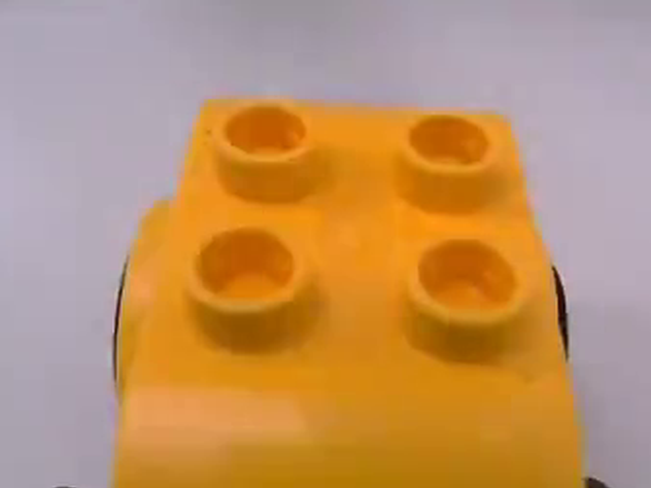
How much farther from the viewer is the spot at (x=154, y=8) than the spot at (x=261, y=69)?
[A] 0.034 m
[B] 0.064 m
Answer: [A]
what is distance of the spot at (x=253, y=212) to the camera
[A] 0.111 m
[B] 0.076 m
[C] 0.162 m
Answer: [B]
What margin of depth does the spot at (x=420, y=39) have over the spot at (x=8, y=432)?
[A] 0.142 m
[B] 0.074 m
Answer: [B]
what is distance of the spot at (x=175, y=84) to the camera
[A] 0.091 m
[B] 0.213 m
[C] 0.139 m
[D] 0.326 m
Answer: [B]
Work out how far the spot at (x=473, y=444) is from the camera's viewpoint.
[A] 0.031 m
[B] 0.061 m
Answer: [B]
